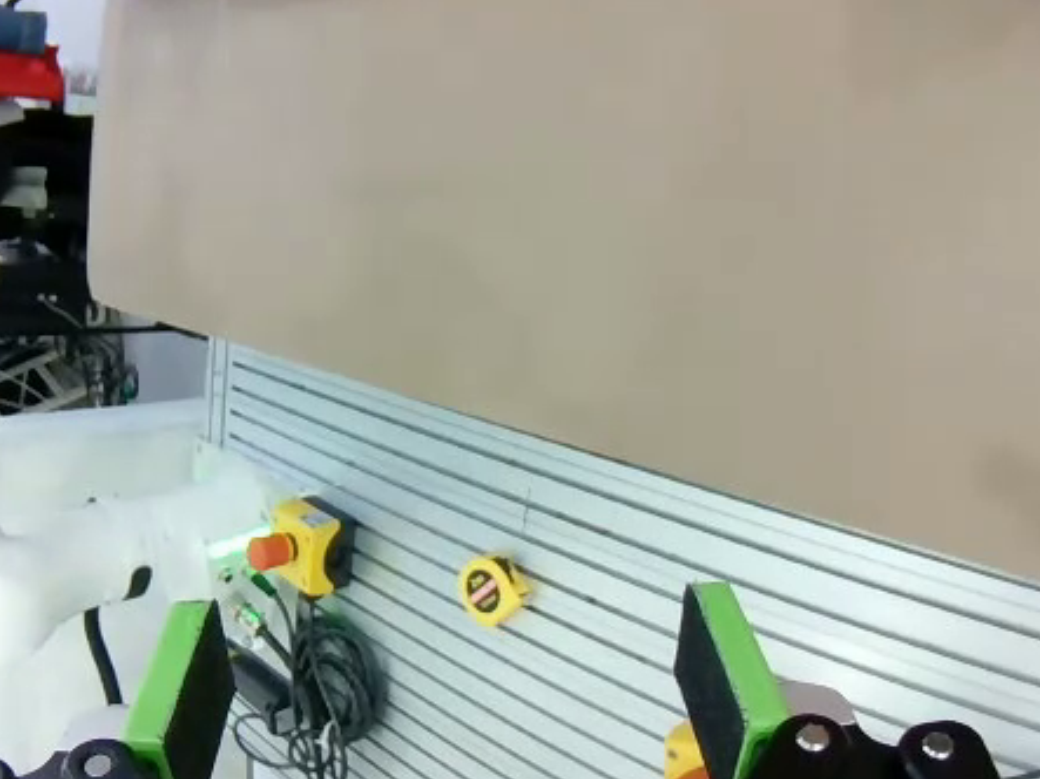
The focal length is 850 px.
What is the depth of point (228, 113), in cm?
74.1
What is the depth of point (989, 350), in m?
0.33
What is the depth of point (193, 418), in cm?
219.8
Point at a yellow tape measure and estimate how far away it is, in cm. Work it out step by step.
Pixel: (494, 590)
Edges: (472, 561), (509, 615)
Span in the image = sqrt((509 - 472)^2 + (615 - 561)^2) = 65 px
Physical span: about 5.8 cm
Distance from the camera = focal length * physical span / span in the image = 850 * 5.8 / 65 = 75.8 cm
